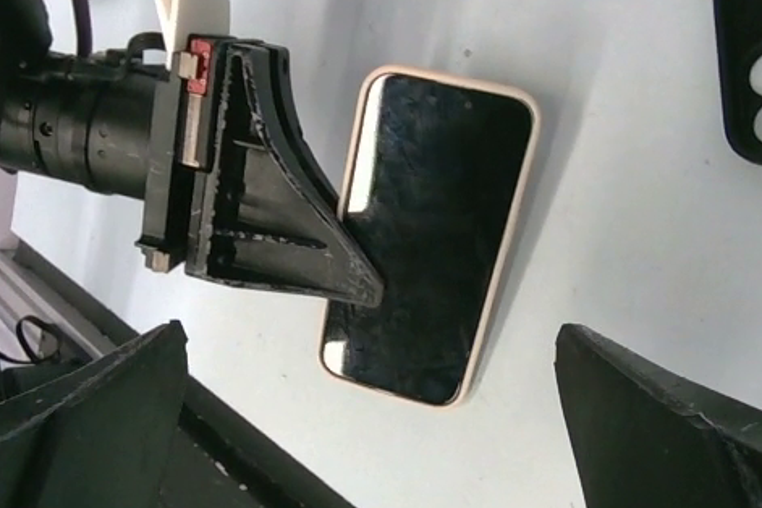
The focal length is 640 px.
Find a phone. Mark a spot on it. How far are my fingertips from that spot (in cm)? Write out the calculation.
Where the fingertips would meet: at (370, 335), depth: about 14.9 cm
Phone: at (442, 146), depth: about 28.4 cm
Ahead = object depth - fingertip depth = 28.4 - 14.9 = 13.5 cm
Right of the fingertips: about 3.1 cm
Down from the fingertips: about -7.0 cm
Total distance = sqrt(ahead^2 + right^2 + down^2) = sqrt(13.5^2 + 3.1^2 + (-7.0)^2) = 15.5 cm
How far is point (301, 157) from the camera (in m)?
0.293
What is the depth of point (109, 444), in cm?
10.6
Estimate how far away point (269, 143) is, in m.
0.260
